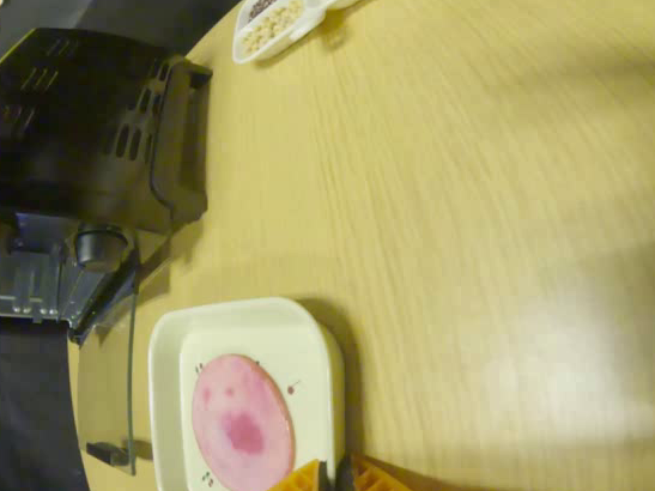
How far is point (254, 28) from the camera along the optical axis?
0.266 meters

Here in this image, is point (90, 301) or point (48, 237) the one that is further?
point (90, 301)

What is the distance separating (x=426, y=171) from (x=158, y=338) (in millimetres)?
195

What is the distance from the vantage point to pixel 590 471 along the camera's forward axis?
0.253ft

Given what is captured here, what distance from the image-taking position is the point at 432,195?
14.4 cm

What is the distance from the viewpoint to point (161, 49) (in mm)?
322

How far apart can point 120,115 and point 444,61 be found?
23.0 centimetres

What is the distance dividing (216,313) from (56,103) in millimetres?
222

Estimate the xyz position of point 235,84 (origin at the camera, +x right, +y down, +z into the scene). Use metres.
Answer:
(-0.075, -0.156, 0.292)

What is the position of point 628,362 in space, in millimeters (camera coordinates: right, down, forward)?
(88, 33, 82)

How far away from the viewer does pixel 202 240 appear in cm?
26.2

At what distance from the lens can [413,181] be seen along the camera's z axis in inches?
5.95

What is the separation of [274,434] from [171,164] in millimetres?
218

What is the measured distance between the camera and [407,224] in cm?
14.9

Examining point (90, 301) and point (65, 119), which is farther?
point (90, 301)

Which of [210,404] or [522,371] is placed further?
[210,404]

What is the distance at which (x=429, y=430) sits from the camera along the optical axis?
0.393ft

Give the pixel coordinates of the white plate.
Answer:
(315, 346)
